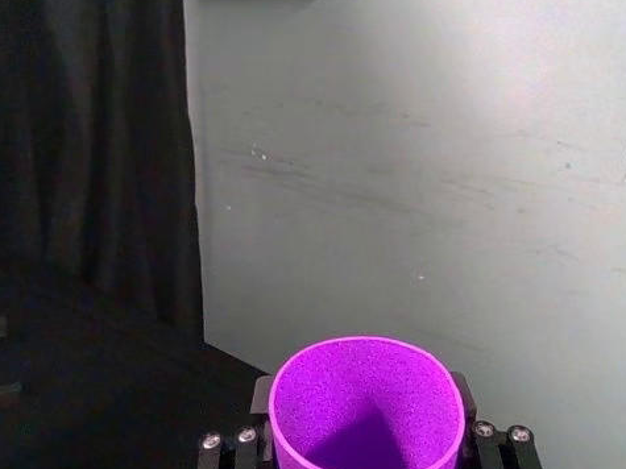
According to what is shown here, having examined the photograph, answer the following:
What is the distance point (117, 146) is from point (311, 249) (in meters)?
0.408

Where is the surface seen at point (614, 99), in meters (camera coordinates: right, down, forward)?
(0.359, -0.161, 0.598)

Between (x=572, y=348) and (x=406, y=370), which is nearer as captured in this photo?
(x=406, y=370)

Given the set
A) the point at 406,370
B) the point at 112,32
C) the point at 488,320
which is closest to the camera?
the point at 406,370

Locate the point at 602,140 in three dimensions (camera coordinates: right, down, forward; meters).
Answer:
(0.354, -0.115, 0.616)

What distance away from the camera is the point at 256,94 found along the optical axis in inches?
35.81

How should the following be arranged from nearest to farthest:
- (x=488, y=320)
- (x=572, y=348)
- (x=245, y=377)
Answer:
(x=245, y=377) < (x=572, y=348) < (x=488, y=320)

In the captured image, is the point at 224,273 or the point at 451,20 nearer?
the point at 451,20

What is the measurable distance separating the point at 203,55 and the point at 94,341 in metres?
0.559

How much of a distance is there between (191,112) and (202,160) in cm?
9.5

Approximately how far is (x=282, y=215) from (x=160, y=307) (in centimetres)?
34.3

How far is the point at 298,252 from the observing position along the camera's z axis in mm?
944

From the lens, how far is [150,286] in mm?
1059

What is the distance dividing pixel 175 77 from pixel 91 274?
1.316 ft

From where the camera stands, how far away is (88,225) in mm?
961

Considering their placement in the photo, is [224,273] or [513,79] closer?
[513,79]

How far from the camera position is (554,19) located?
612 millimetres

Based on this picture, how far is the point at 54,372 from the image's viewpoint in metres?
0.611

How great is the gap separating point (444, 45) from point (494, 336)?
1.398ft

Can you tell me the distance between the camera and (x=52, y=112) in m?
0.878

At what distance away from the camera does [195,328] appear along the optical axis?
111.5 centimetres

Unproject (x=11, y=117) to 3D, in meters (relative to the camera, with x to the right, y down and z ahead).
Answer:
(-0.492, -0.191, 0.841)

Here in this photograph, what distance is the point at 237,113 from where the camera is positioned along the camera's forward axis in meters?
0.946
